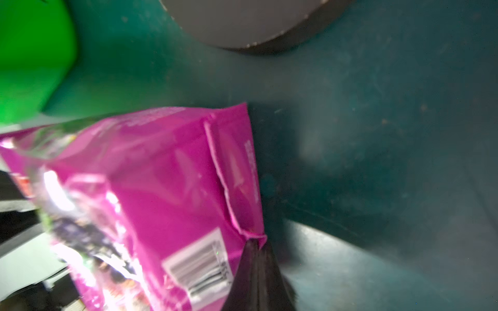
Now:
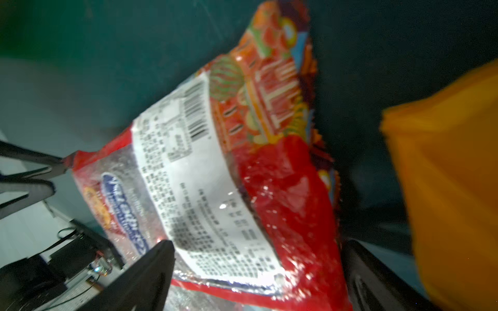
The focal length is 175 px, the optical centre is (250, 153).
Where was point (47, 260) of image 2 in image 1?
[51, 287]
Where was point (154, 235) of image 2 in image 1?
out of view
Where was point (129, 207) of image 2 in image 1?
out of view
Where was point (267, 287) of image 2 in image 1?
out of view
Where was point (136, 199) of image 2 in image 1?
out of view
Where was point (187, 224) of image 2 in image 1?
out of view
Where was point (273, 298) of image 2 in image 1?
out of view
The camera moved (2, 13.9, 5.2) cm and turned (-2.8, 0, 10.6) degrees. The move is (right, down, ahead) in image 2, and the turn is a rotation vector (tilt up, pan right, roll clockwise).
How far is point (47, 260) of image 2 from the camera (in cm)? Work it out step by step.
In image 1: (51, 287)
Lens distortion: small, but non-square pixels can throw off triangulation
Estimated depth ≈ 35.2 cm
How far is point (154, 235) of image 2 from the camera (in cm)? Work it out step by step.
In image 1: out of view, so can't triangulate
Estimated depth ≈ 11.8 cm
